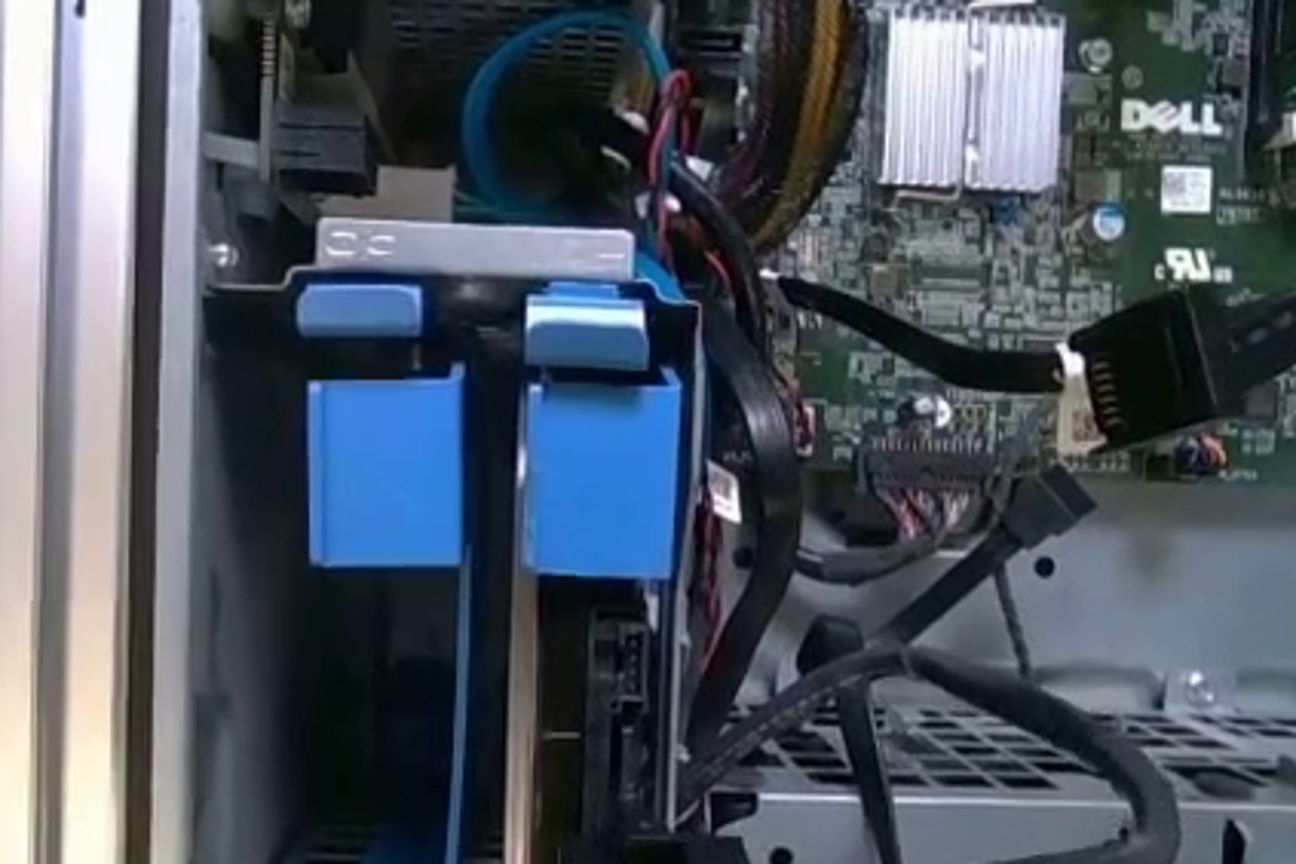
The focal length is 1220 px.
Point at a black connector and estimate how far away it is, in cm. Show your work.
Pixel: (1159, 350)
Edge pixels: (1088, 389), (1231, 343)
Size in the image = √((1231 - 1088)² + (389 - 343)²) = 150 px
Physical size ≈ 1.5 cm
Depth = focal length · physical size / size in the image = 1220 · 1.5 / 150 = 12.2 cm
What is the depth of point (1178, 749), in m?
0.28
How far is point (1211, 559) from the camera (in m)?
0.32
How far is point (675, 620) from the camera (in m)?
0.18
